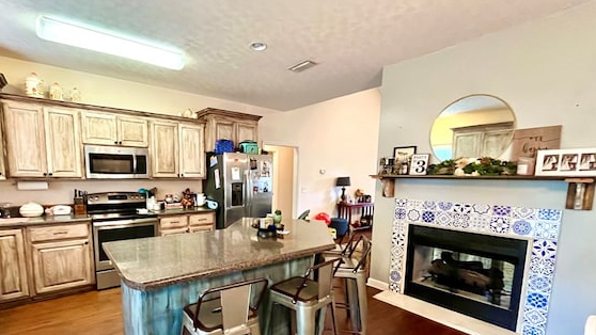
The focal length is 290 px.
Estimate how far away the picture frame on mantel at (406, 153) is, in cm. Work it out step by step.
Edge pixels: (393, 153), (416, 152)
Actual span ≈ 27.3 cm
Span in pixels = √((416 − 393)² + (153 − 152)²) = 23 px
Depth = focal length × actual span ÷ span in pixels = 290 × 27.3 ÷ 23 = 344.2 cm
